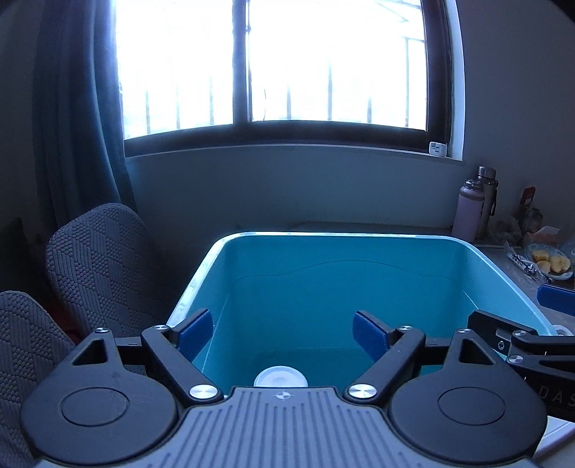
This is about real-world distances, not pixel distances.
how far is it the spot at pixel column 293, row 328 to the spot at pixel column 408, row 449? 32.3 centimetres
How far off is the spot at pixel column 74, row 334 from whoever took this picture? 46.3 centimetres
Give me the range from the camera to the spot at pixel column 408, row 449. 3.9 centimetres
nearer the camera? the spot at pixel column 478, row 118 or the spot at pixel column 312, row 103 the spot at pixel column 478, row 118
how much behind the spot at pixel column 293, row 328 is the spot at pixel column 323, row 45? 40.1 centimetres
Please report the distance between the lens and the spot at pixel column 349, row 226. 82.6 centimetres
